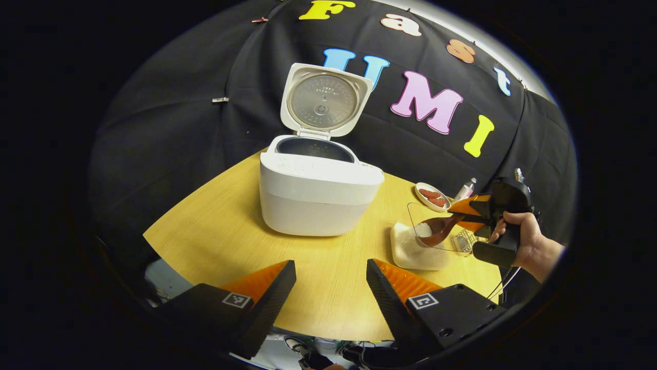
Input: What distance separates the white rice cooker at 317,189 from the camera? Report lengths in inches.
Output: around 10.0 in
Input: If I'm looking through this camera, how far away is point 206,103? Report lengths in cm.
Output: around 54.8 cm
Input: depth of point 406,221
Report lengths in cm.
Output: around 49.9 cm
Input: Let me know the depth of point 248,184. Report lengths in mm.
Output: around 459 mm
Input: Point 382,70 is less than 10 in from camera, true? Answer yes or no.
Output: no
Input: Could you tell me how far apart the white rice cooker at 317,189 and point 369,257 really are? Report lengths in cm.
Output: around 23.3 cm
